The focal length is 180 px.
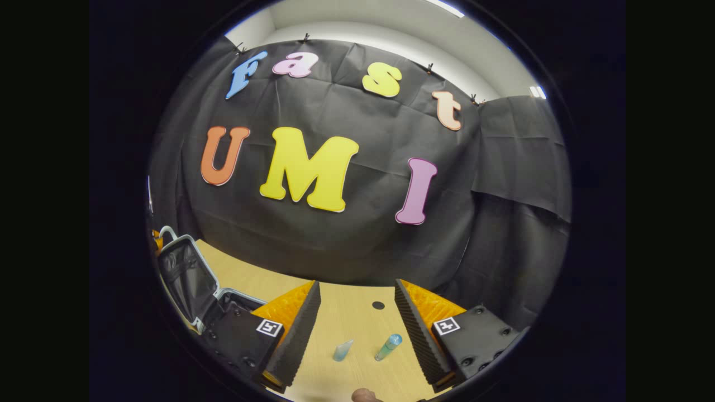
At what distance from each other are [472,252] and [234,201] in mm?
1229

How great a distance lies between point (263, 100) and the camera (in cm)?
59.8

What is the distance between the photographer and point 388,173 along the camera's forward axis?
0.701m

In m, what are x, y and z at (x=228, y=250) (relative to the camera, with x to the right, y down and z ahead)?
(-0.629, 0.255, 0.635)

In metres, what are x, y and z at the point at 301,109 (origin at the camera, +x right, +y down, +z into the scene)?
(-0.250, -0.454, 0.622)

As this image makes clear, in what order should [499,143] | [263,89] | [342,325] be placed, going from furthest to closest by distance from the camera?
1. [499,143]
2. [263,89]
3. [342,325]

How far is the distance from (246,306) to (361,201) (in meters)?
0.621

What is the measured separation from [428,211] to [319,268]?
0.571m

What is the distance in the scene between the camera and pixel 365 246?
0.727m

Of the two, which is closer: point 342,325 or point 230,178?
point 342,325

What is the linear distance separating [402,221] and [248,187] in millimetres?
670

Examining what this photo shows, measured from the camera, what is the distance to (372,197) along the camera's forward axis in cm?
69.8

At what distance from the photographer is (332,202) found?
0.678 meters

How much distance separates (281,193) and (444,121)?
2.912ft

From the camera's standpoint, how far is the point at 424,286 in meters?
0.835

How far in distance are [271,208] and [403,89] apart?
89.1cm

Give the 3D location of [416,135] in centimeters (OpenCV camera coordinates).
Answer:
(26.2, -35.9, 73.4)

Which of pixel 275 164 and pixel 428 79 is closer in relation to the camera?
pixel 275 164

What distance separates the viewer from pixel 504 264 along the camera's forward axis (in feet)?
1.999

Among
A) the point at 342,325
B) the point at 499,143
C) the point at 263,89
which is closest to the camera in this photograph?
the point at 342,325

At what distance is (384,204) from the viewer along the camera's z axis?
70.5 cm

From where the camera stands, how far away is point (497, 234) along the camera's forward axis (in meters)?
0.703

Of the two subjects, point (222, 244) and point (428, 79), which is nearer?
point (222, 244)
